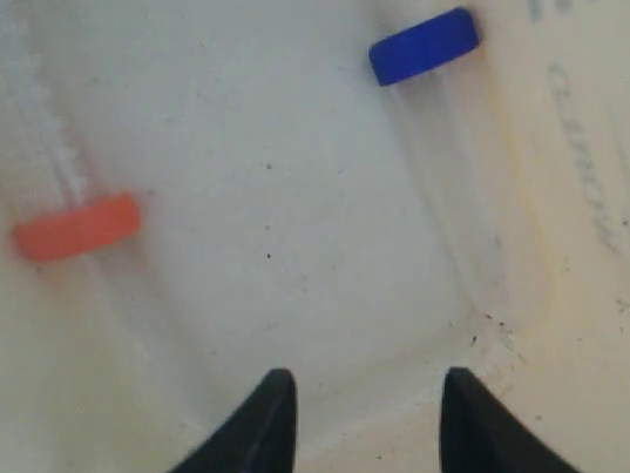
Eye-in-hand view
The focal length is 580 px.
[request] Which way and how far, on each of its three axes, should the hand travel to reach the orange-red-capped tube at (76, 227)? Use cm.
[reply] left: 9.3 centimetres, then up: 1.7 centimetres, then forward: 7.6 centimetres
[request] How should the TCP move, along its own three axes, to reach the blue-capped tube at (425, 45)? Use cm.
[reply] right: 1.7 centimetres, then up: 7.1 centimetres, then forward: 8.7 centimetres
